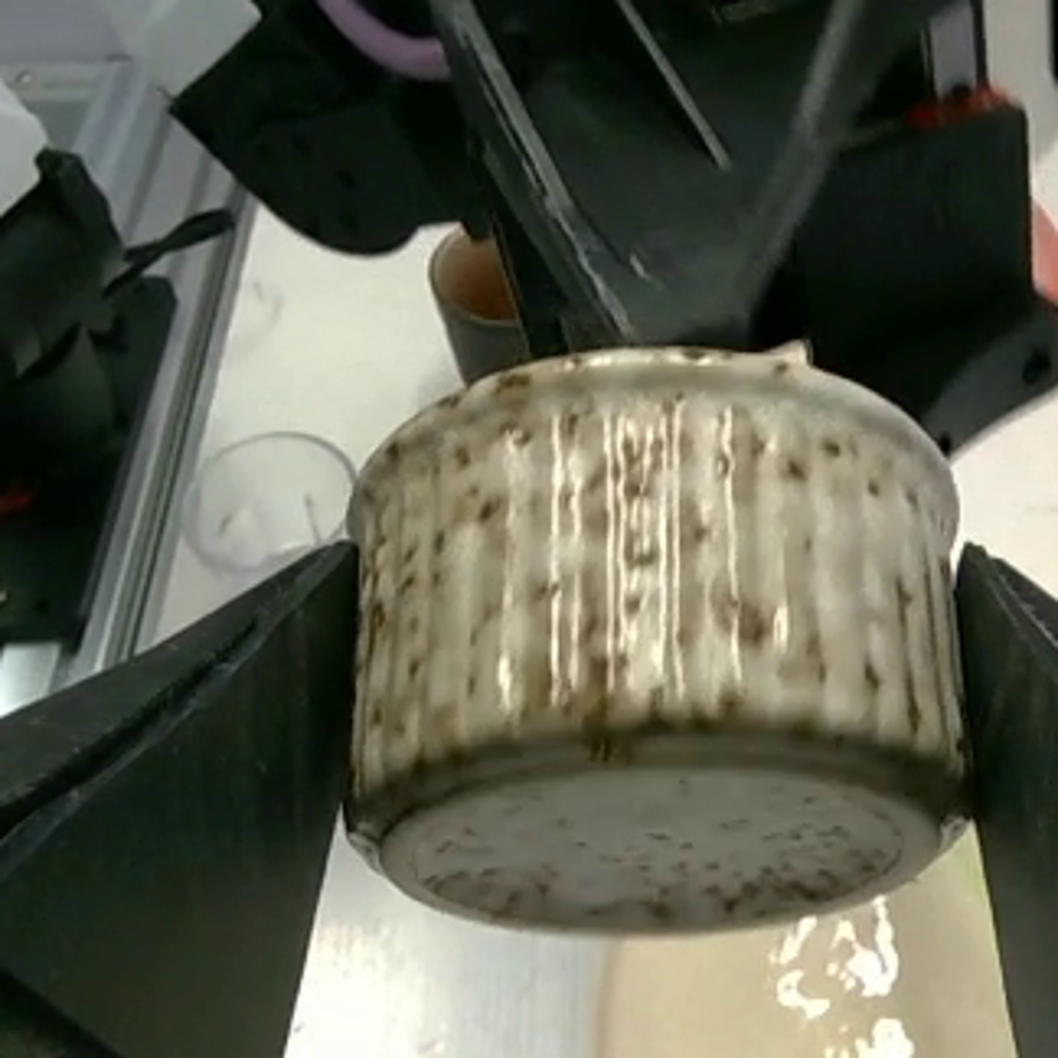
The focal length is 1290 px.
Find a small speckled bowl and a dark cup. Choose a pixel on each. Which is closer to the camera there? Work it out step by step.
Small speckled bowl: pixel (661, 674), depth ≈ 11.0 cm
Dark cup: pixel (471, 292), depth ≈ 53.9 cm
Depths: 11.0 < 53.9
Closer: small speckled bowl
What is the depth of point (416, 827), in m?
0.119
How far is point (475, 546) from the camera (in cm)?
12.0
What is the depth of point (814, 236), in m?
0.232
